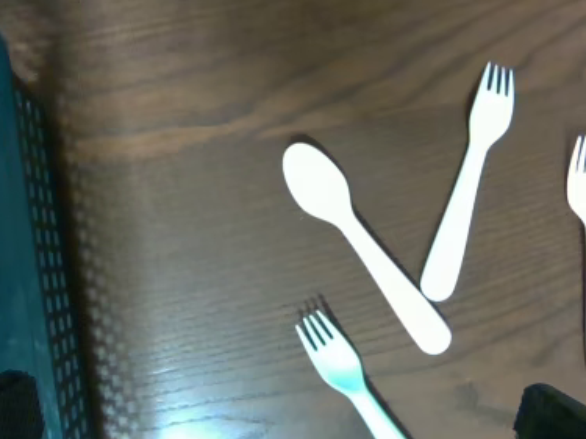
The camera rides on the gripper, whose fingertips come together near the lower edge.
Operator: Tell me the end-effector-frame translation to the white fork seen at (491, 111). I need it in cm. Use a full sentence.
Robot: Expressed in the hand's own frame, the displacement to the white fork seen at (491, 111) is 13.8 centimeters right, 0.7 centimeters up and 25.6 centimeters forward.
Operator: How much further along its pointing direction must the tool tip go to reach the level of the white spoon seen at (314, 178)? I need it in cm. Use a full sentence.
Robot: For the fingertips to be even with the white spoon seen at (314, 178), the arm must advance 23.0 centimeters.
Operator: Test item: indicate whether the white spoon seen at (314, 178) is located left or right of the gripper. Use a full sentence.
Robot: For alignment with the white spoon seen at (314, 178), the direction of travel is right.
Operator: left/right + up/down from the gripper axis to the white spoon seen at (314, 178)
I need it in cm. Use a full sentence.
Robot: The alignment correction needed for the white spoon seen at (314, 178) in the gripper's frame is 2.4 centimeters right and 3.0 centimeters down.
